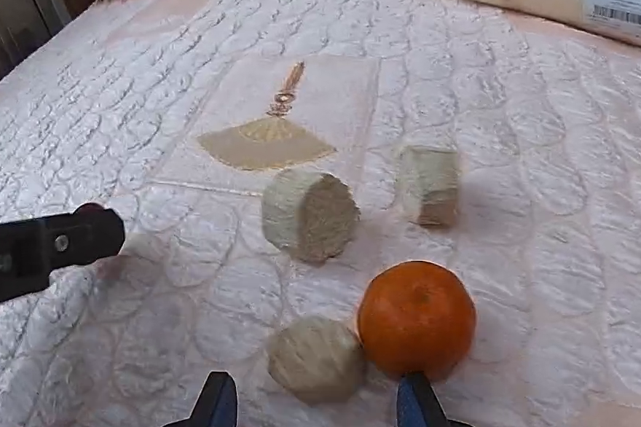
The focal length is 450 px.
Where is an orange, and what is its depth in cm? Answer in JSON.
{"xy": [417, 315], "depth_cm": 11.7}
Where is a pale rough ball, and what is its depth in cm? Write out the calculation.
Position in the image: (315, 358)
Edges: (268, 360), (365, 360)
Span in pixels = 365 - 268 = 97 px
True span ≈ 2.8 cm
Distance from the camera = focal length · true span / span in pixels = 450 · 2.8 / 97 = 13.0 cm
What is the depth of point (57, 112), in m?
0.298
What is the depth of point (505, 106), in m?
0.206
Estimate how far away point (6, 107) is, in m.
0.347
